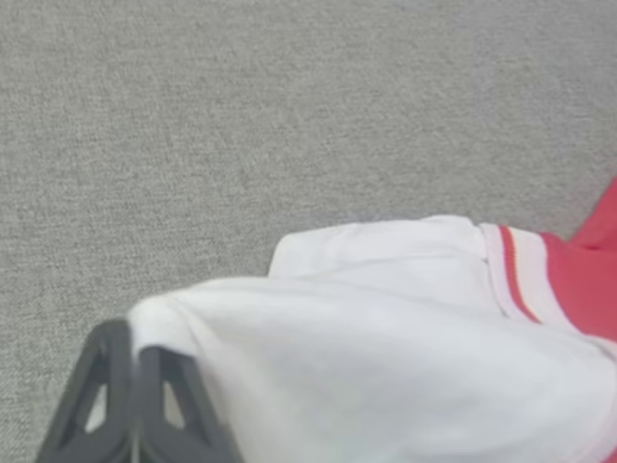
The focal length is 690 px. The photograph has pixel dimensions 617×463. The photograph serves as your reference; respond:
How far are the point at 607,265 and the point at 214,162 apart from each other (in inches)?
5.02

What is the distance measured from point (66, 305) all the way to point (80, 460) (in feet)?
0.370

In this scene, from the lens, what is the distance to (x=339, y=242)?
20.3cm

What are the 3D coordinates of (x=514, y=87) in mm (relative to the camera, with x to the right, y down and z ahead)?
(80, -57, 300)

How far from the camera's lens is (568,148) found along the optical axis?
0.280m

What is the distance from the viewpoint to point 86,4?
0.274 m

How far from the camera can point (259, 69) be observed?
26.8cm

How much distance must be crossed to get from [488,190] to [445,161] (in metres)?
0.018

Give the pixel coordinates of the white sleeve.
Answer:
[386,399]

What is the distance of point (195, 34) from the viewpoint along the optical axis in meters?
0.275

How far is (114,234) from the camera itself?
0.195m

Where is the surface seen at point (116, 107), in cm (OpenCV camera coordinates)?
(-6.6, -4.4, 23.3)

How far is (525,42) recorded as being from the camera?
12.96 inches

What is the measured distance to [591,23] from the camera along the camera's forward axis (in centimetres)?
35.9

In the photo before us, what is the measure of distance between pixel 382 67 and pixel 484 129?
4.7 centimetres
